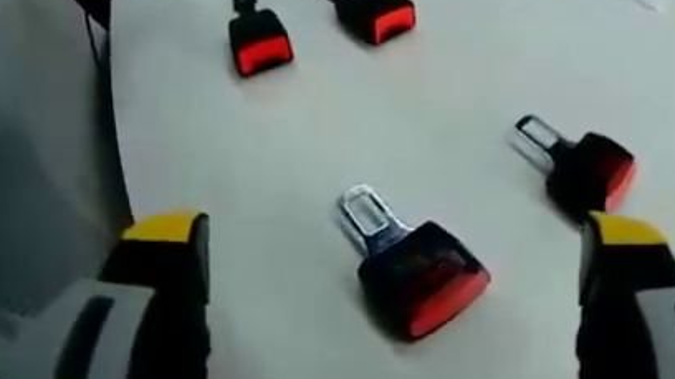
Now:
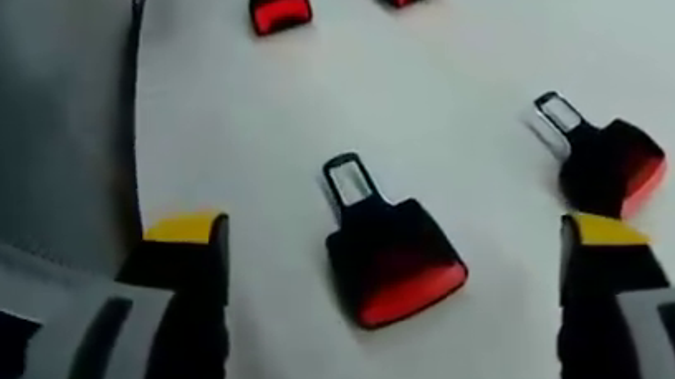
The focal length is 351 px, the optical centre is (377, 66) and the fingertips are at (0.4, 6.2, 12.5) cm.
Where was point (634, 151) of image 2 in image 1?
[608, 158]
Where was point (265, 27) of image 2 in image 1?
[248, 68]
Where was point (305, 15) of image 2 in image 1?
[287, 56]
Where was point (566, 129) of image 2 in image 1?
[547, 146]
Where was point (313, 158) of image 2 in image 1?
[321, 195]
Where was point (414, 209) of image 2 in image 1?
[433, 230]
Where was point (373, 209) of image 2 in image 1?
[393, 235]
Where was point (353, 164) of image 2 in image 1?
[365, 197]
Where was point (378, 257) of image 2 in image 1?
[412, 275]
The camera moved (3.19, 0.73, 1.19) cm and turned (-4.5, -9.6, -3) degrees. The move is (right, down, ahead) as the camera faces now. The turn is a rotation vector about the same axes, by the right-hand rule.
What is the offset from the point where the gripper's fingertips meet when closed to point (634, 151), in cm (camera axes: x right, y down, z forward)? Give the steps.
In image 1: (608, 158)
Lens distortion: large, but it has little effect on this depth
With the camera's turn undone = (608, 158) rotated by (4.5, 9.6, 3) degrees = (692, 154)
Disparity in x = 692 − 634 = 58 px
Pixels from centre = 692 − 377 = 315 px
Depth = (focal length × move right − pixels from centre × move ahead) ÷ disparity = (351 × 3.19 − 315 × 1.19) ÷ 58 = (1119.69 − 374.85) ÷ 58 = 744.84 ÷ 58 = 12.8 cm
Right of the camera ≈ 12.0 cm
Down from the camera ≈ 4.0 cm
Offset = (right, down, depth) − fingertips = (12.0, 4.0, 12.8) − (0.4, 6.2, 12.5) = (11.6, -2.2, 0.3) cm
If I closed now, would that point be between the fingertips? no
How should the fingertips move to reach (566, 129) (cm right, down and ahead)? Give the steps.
In image 1: (547, 146)
Lens distortion: large, but it has little effect on this depth
With the camera's turn undone = (547, 146) rotated by (4.5, 9.6, 3) degrees = (619, 135)
Disparity in x = 619 − 566 = 53 px
Pixels from centre = 619 − 377 = 242 px
Depth = (focal length × move right − pixels from centre × move ahead) ÷ disparity = (351 × 3.19 − 242 × 1.19) ÷ 53 = (1119.69 − 287.98) ÷ 53 = 831.71 ÷ 53 = 15.7 cm
Right of the camera ≈ 9.6 cm
Down from the camera ≈ 3.2 cm
Offset = (right, down, depth) − fingertips = (9.6, 3.2, 15.7) − (0.4, 6.2, 12.5) = (9.2, -3.0, 3.2) cm
If I closed now, would that point be between the fingertips? no
